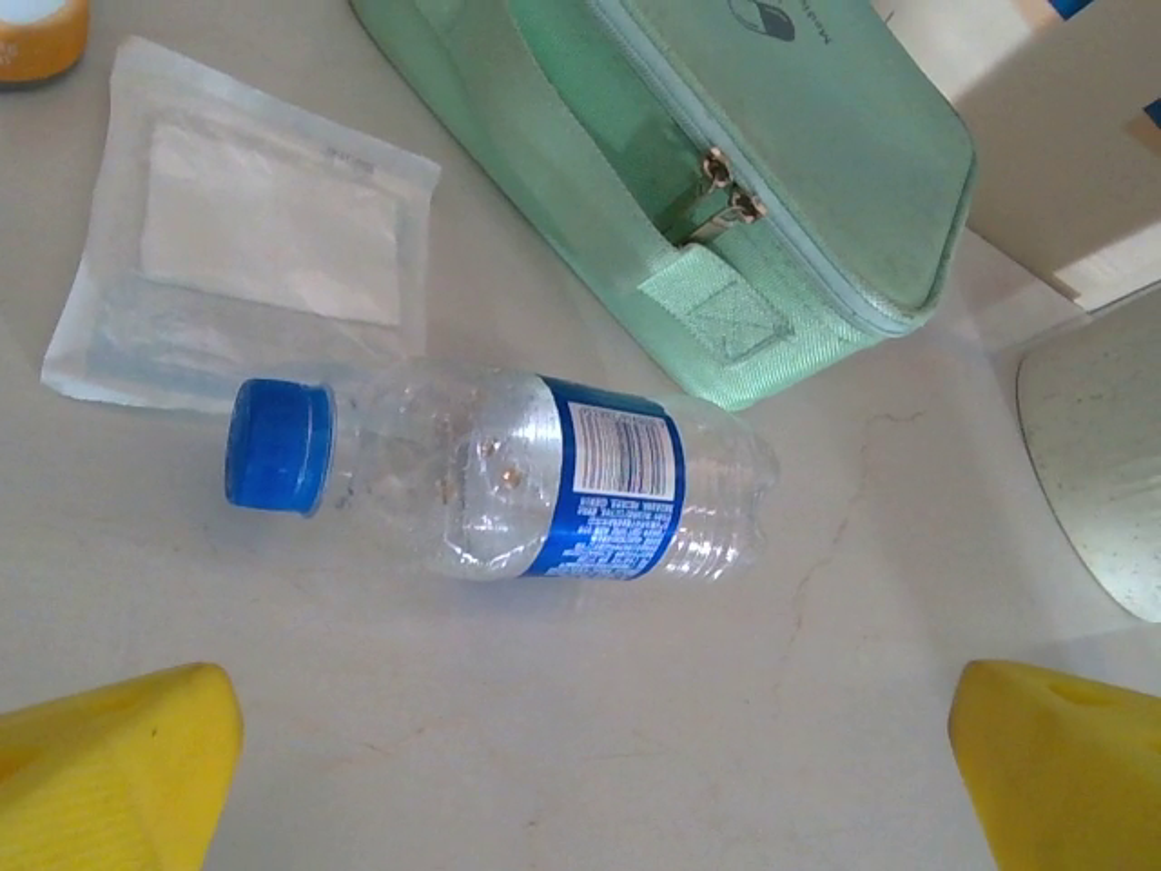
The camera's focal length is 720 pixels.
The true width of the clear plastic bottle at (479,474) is 2.1 inches.
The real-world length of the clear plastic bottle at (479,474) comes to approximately 5.7 inches.
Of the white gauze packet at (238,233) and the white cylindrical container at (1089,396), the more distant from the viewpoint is the white cylindrical container.
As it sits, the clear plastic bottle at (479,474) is 2.3 inches tall.
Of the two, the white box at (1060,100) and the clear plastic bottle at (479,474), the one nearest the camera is the clear plastic bottle.
